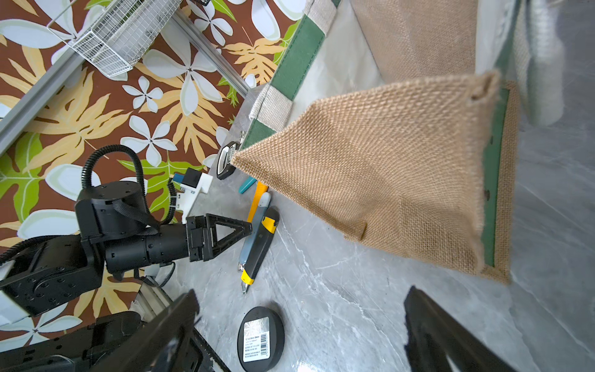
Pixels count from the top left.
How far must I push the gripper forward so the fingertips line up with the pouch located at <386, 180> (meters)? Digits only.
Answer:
0.122
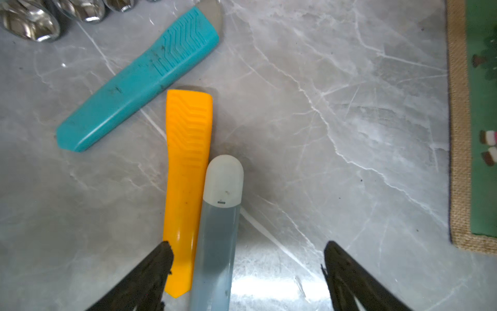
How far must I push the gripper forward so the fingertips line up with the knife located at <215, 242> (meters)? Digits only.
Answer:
0.018
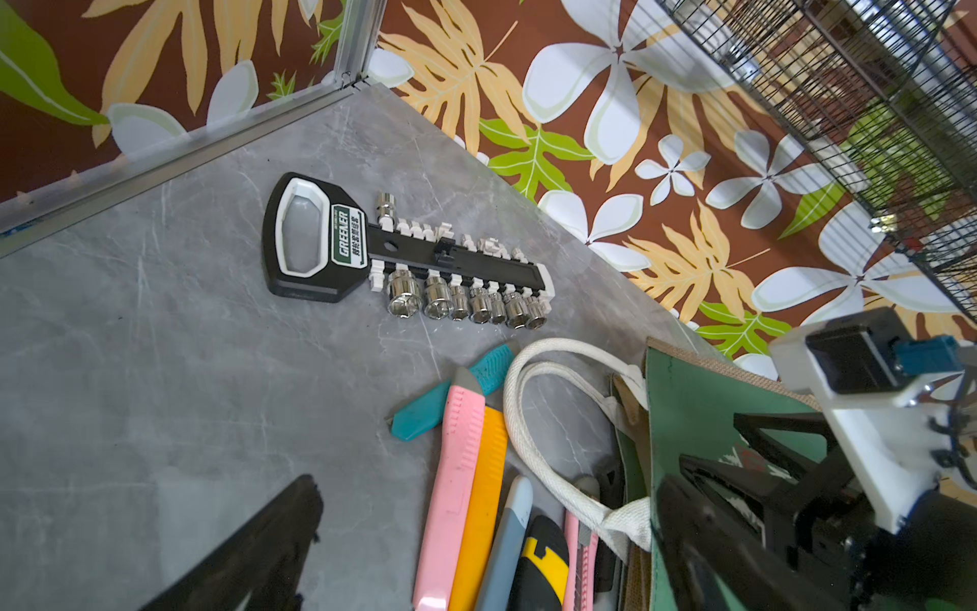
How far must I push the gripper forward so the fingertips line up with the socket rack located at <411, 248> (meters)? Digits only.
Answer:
0.277
